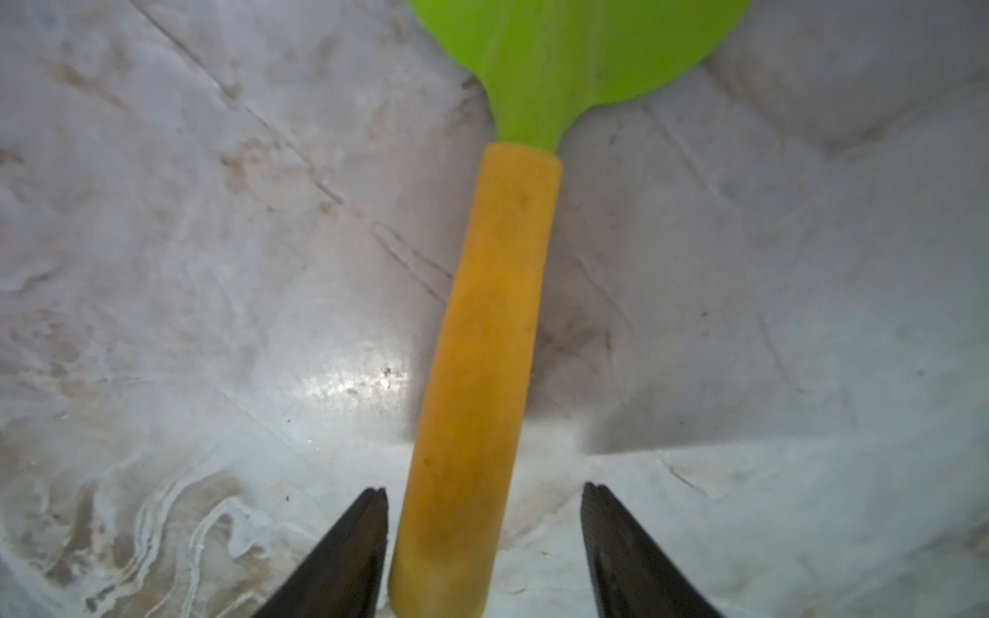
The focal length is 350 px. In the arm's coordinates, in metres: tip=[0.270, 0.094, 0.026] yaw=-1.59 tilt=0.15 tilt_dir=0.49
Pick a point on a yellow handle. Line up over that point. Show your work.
Yellow handle: at (424, 582)
Spot straight below the gripper: (489, 504)
Error right in the image ~ -0.013 m
Error up in the image ~ 0.001 m
Image right, in the arm's axes = (cos(yaw), sin(yaw)) = (cos(-1.59), sin(-1.59)) = (-0.019, -1.000)
Image up, in the arm's axes = (-sin(yaw), cos(yaw)) = (1.000, -0.019)
Move = error right * image right + error up * image up = -0.013 * (-0.019, -1.000) + 0.001 * (1.000, -0.019) = (0.001, 0.013) m
Target = tip + move = (0.270, 0.094) + (0.001, 0.013) = (0.271, 0.107) m
Length of the move = sqrt(0.001**2 + 0.013**2) = 0.013 m
Lined up before the move (within 0.02 m)? 0.013 < 0.02, so yes
